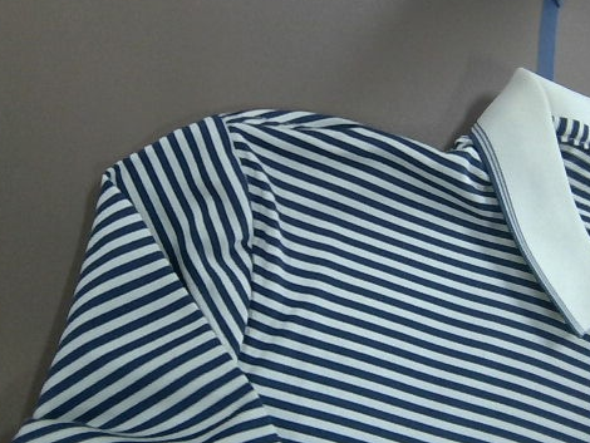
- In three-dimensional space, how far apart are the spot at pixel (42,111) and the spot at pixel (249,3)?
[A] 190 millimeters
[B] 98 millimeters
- [B] 98 millimeters
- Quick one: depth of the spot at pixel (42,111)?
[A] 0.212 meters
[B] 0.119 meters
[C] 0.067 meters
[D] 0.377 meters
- [A] 0.212 meters
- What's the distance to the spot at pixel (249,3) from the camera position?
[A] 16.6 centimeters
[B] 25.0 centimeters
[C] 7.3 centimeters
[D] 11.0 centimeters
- [B] 25.0 centimeters
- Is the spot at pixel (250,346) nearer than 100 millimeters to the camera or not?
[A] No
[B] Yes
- [A] No
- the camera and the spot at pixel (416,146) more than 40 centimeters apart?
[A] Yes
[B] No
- [B] No
